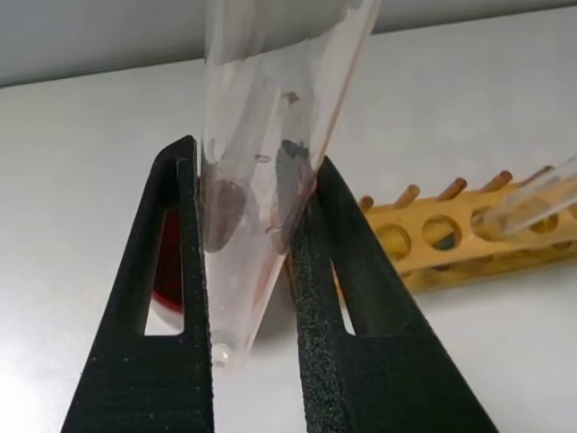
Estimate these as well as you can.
point x=474, y=54 range from camera: 50.6 cm
point x=452, y=128 distance from viewpoint: 47.6 cm
point x=38, y=230 z-depth: 40.1 cm
point x=552, y=135 / point x=391, y=154 distance: 12.9 cm
